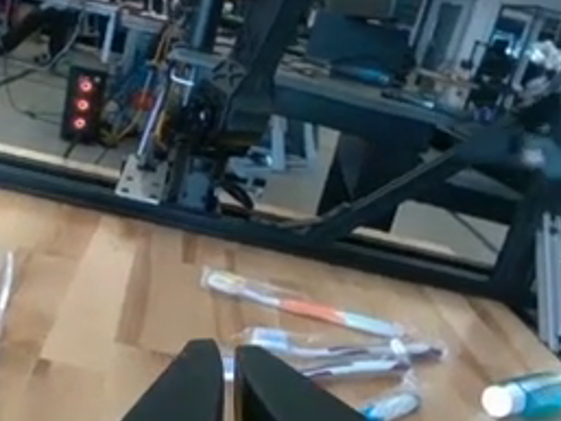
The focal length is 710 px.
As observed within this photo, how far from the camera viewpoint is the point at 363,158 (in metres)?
1.265

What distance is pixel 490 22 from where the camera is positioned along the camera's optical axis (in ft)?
14.247

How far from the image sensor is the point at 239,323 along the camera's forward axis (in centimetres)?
58.9

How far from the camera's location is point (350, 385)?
1.777ft

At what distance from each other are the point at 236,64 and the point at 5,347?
370 millimetres

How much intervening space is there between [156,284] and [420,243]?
0.408 m

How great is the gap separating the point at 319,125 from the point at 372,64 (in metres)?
0.309

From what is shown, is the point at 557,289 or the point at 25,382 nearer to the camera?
the point at 25,382

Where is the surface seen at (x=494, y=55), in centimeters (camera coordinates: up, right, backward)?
(88.2, 119.8, -436.2)

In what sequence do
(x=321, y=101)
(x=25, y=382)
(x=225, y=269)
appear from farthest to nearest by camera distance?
(x=321, y=101) → (x=225, y=269) → (x=25, y=382)

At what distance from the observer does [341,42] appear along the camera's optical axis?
148.9cm

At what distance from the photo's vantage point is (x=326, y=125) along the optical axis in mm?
1229

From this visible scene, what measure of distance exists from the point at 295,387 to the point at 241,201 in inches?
27.80

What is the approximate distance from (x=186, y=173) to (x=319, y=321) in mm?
229

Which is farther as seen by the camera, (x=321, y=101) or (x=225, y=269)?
(x=321, y=101)

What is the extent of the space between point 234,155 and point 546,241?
1.151 feet

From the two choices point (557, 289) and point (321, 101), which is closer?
point (557, 289)

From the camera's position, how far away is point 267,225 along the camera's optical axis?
0.797 meters

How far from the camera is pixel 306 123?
123.8 cm

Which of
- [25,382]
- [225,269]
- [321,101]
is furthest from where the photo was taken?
[321,101]

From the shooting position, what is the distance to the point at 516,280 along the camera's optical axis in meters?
0.841

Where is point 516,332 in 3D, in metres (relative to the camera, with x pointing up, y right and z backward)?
(-0.125, 0.235, -0.759)

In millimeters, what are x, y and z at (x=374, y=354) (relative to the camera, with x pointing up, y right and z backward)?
(-119, 75, -597)
